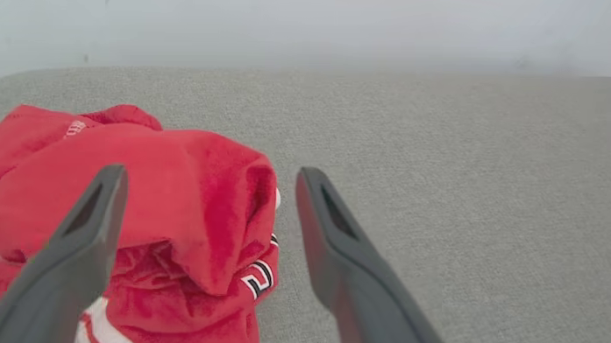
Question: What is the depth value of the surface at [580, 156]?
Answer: 46.6 centimeters

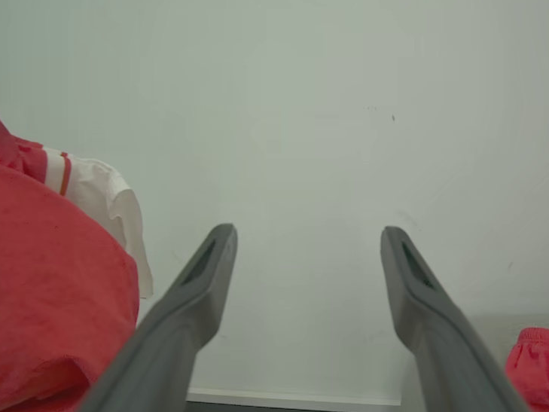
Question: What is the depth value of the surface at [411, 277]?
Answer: 8.6 centimeters

